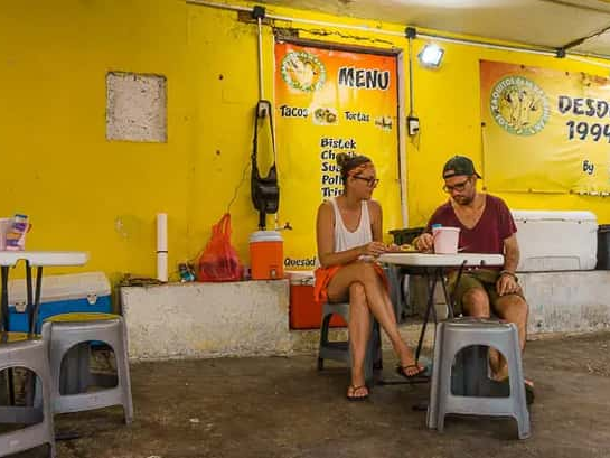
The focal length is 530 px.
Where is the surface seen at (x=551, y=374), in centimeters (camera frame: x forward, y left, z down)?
(336, -157, 93)

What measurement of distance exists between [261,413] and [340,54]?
3.47 metres

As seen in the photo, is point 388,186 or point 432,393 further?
point 388,186

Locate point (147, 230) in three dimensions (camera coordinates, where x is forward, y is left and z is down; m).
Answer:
(4.20, 1.25, 0.01)

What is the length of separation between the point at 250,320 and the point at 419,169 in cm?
228

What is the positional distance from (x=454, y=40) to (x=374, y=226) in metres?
2.99

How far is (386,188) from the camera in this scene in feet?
16.5

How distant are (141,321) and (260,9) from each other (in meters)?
2.79

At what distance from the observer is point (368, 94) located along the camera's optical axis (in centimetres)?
498

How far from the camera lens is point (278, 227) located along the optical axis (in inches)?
182

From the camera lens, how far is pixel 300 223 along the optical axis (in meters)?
4.71

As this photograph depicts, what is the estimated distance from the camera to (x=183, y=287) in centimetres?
387

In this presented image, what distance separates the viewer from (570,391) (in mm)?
2937

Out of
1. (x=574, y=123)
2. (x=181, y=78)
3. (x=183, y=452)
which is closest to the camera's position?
(x=183, y=452)

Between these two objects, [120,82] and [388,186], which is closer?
[120,82]

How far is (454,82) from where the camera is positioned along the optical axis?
530 cm

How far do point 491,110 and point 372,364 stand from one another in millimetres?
3470

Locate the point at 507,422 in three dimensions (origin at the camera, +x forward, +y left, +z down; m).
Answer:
(2.38, -0.91, 0.87)

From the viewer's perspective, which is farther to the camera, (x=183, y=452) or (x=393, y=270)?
(x=393, y=270)

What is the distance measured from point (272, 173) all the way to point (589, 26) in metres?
3.38

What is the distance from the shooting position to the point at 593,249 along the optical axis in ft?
16.5

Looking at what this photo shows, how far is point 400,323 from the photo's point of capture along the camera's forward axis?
13.9 ft

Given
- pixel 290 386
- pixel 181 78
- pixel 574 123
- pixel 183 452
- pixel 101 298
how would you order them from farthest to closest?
pixel 574 123, pixel 181 78, pixel 101 298, pixel 290 386, pixel 183 452
